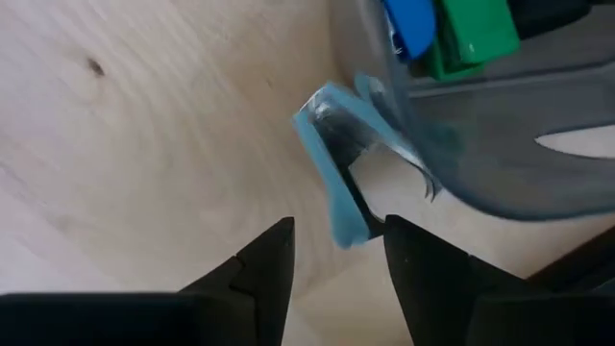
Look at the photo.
Q: Which way and how far, horizontally and vertically, to line the fingers up with the pale-blue stapler seen at (331,153)?
[a] left 0.2 cm / down 2.3 cm
[b] left 0.2 cm / up 2.3 cm
A: b
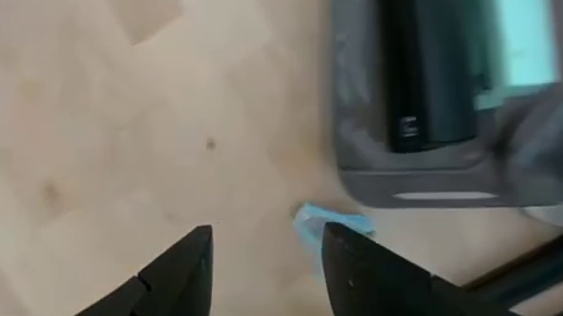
Q: Which way and how far, horizontally and vertically, to line the fingers up with the grey bin seen at (477,80)?
[a] left 13.7 cm / up 2.2 cm
[b] right 13.7 cm / up 2.2 cm
[c] left 13.7 cm / down 2.2 cm
[d] right 13.7 cm / down 2.2 cm
A: b
